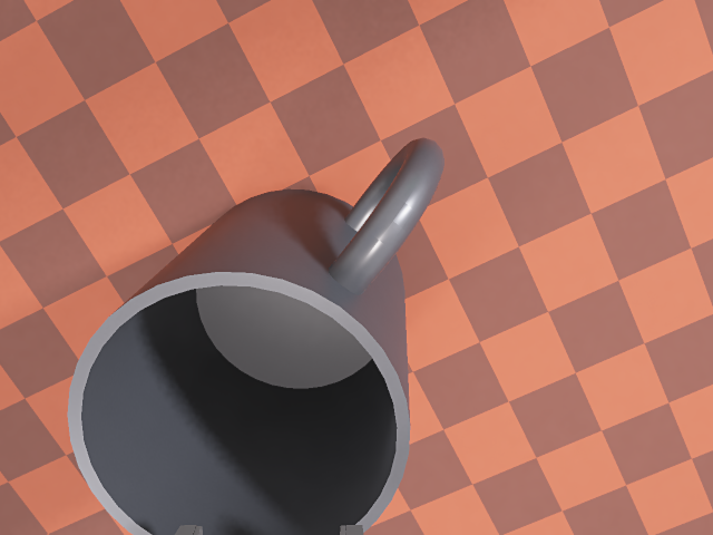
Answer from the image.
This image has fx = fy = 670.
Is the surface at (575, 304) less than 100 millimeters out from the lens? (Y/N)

N

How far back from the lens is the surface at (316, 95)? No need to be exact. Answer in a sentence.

I'd say 219 millimeters.

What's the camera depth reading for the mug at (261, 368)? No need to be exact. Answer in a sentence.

It's roughly 245 millimeters from the lens.

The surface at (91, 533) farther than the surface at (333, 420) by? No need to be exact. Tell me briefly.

58 millimeters, approximately.

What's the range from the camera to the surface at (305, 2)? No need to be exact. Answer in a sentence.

That's 211 millimeters.

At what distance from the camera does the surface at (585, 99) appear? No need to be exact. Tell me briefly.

214 millimeters, roughly.

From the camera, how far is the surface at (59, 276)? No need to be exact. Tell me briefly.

About 243 millimeters.

